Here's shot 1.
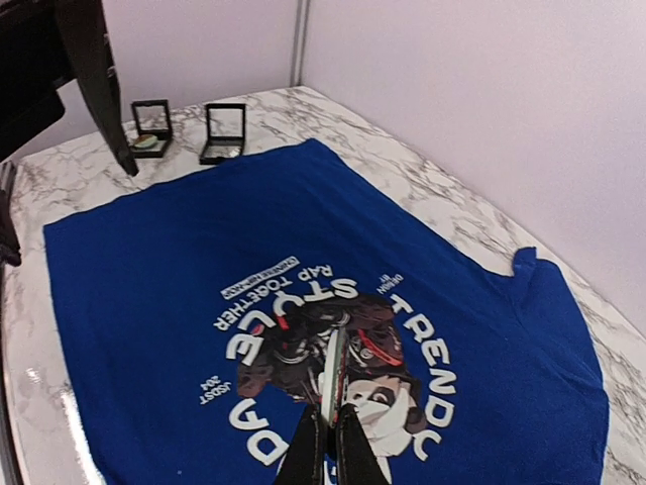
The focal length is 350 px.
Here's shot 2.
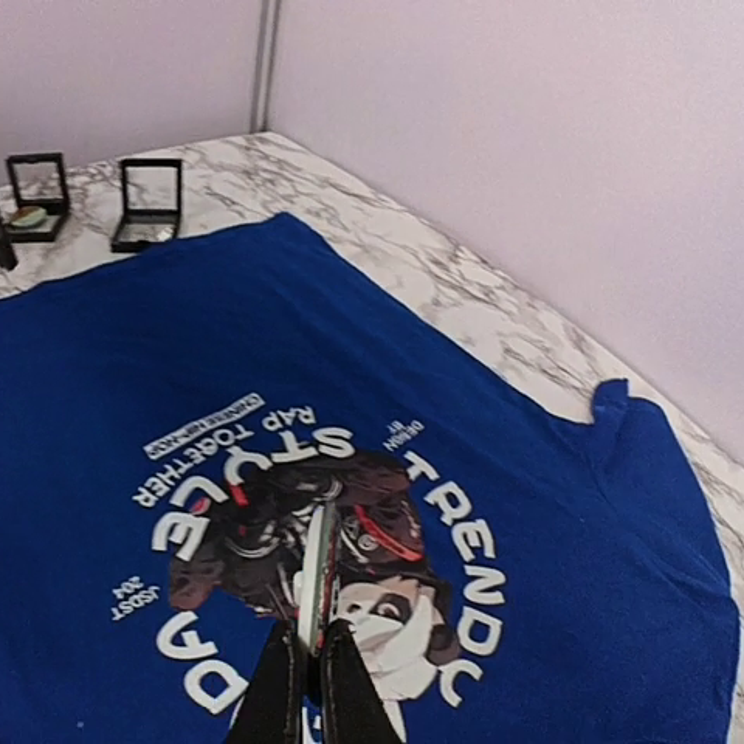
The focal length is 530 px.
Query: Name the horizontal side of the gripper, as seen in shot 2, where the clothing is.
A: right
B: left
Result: B
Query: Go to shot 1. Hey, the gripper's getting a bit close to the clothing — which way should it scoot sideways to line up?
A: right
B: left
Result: B
